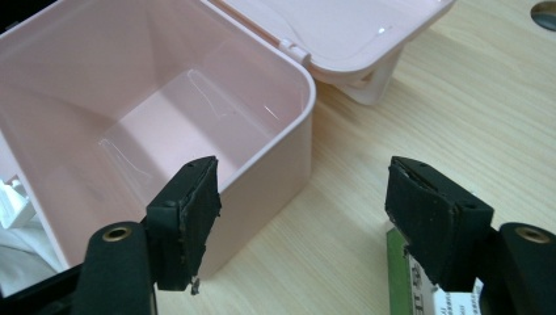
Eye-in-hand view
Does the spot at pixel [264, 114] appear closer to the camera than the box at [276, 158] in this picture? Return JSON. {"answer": false}
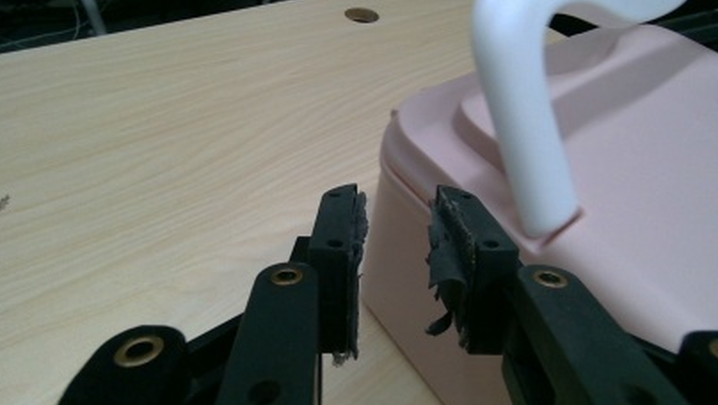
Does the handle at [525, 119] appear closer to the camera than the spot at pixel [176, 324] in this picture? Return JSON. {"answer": true}
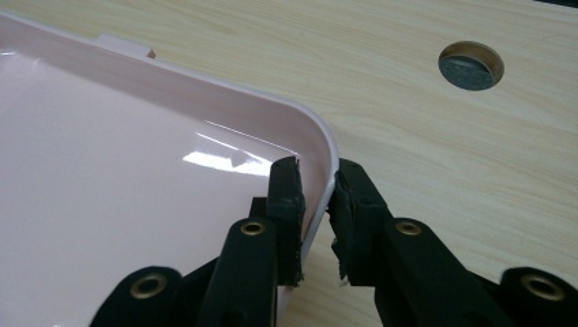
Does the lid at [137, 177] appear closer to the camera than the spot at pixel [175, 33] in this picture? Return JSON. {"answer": true}
